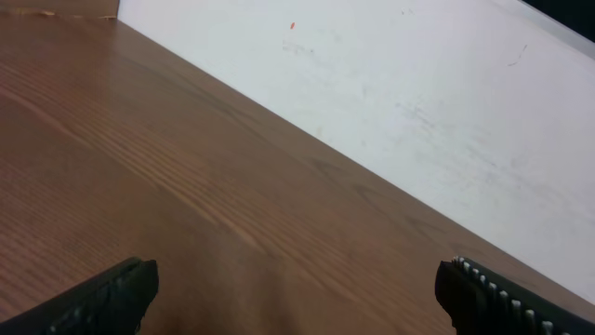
The surface at [401, 37] — depth? Measure in centimetres. Reply in plain English.
The surface at [401, 37] sits 52.4 cm from the camera.
The surface at [401, 37] to the surface at [374, 291], how far? Measure in centimetres. Reply in plain English.
The actual distance between the surface at [401, 37] and the surface at [374, 291] is close to 41.9 cm.
How far away from the viewer does the surface at [303, 275] sit? Measure in centimetres. Reply in plain English.
The photo places the surface at [303, 275] at a depth of 32.8 cm.
the surface at [75, 230] further from lens than the surface at [360, 292]
Answer yes or no.
No.
Which has more distance from the camera: the surface at [374, 291] or the surface at [447, 162]? Reply in plain English.
As for the surface at [447, 162] and the surface at [374, 291], the farther away is the surface at [447, 162].
